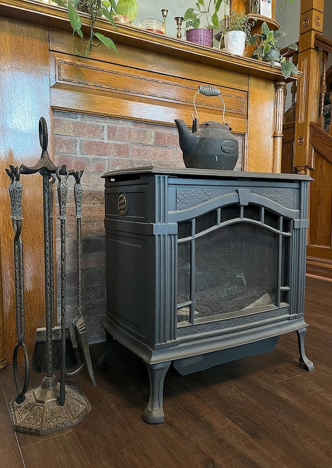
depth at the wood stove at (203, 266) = 160.6 centimeters.
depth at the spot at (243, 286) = 169.4 centimeters.
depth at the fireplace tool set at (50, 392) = 149.9 centimeters.
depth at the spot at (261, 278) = 171.9 centimeters.
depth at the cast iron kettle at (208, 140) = 163.5 centimeters.
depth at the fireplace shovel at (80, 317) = 158.7 centimeters.
